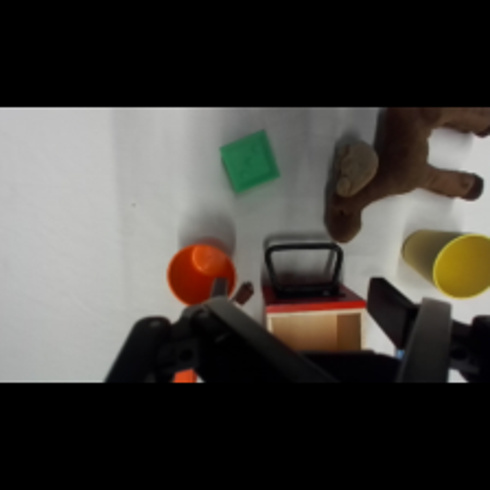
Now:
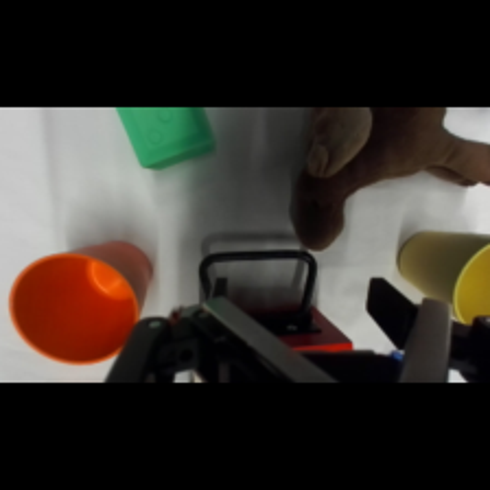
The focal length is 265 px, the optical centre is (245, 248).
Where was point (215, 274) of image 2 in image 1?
[273, 259]
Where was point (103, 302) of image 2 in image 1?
[202, 277]
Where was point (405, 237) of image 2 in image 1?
[408, 233]
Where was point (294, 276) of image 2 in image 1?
[327, 261]
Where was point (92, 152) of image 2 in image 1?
[198, 181]
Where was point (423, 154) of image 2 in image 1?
[413, 180]
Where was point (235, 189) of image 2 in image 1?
[287, 202]
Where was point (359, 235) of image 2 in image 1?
[374, 232]
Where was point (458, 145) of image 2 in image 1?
[436, 174]
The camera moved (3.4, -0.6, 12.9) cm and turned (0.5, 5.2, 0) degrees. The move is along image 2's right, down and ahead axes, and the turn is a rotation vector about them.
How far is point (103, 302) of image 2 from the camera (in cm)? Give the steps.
In image 1: (202, 277)
Lens distortion: small
With the camera's turn undone = (202, 277) rotated by (-0.5, -5.2, 0) degrees = (177, 280)
Shift in x = 177 - 103 = 74 px
Pixels from centre = 177 - 245 = -68 px
Depth = (focal length × move right - pixels from centre × move ahead) / shift = (265 × 3.4 - (-68) × 12.9) / 74 = (901 - (-877.2)) / 74 = 1778.2 / 74 = 24.0 cm
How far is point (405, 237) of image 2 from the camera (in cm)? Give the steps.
In image 1: (408, 233)
Lens distortion: small
With the camera's turn undone = (408, 233) rotated by (-0.5, -5.2, 0) degrees = (376, 236)
Shift in x = 376 - 405 = -29 px
Pixels from centre = 376 - 245 = 131 px
Depth = (focal length × move right - pixels from centre × move ahead) / shift = (265 × 3.4 - 131 × 12.9) / (-29) = (901 - 1689.9) / (-29) = -788.9 / (-29) = 27.2 cm
